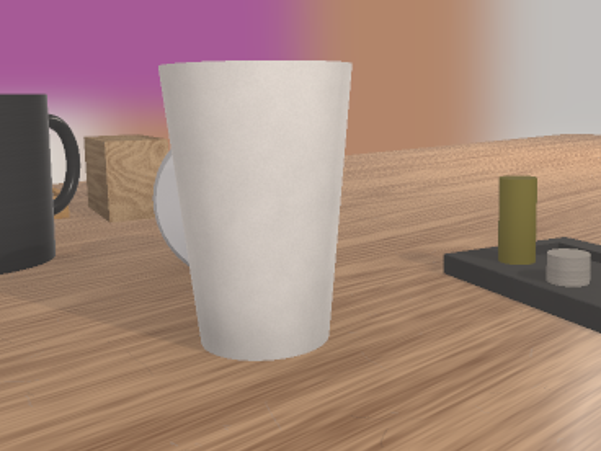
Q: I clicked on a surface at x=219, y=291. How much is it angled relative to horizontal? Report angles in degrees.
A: 84
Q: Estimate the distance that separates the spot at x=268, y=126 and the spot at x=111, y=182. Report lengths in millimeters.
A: 356
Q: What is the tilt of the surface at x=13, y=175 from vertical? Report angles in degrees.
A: 1
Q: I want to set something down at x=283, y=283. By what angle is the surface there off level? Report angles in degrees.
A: 84
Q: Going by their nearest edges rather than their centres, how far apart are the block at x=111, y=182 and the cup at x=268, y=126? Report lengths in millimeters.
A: 283
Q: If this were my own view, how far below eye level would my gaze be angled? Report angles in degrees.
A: 11
